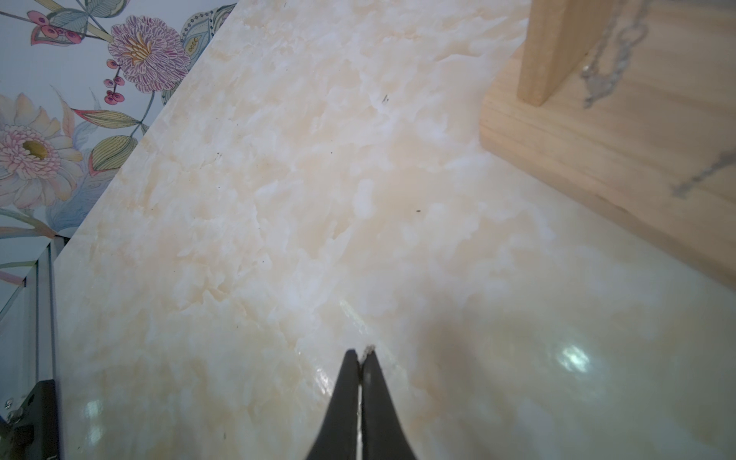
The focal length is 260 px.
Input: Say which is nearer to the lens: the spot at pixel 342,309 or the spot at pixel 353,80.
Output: the spot at pixel 342,309
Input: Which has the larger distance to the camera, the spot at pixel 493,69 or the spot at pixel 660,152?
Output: the spot at pixel 493,69
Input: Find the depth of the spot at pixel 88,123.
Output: ~34.7 centimeters
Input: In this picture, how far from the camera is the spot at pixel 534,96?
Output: ~12.0 centimeters
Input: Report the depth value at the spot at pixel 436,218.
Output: ~14.0 centimeters
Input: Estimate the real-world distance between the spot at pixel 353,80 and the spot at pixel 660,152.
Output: ~17.7 centimeters
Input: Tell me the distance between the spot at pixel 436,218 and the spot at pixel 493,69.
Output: ~9.0 centimeters
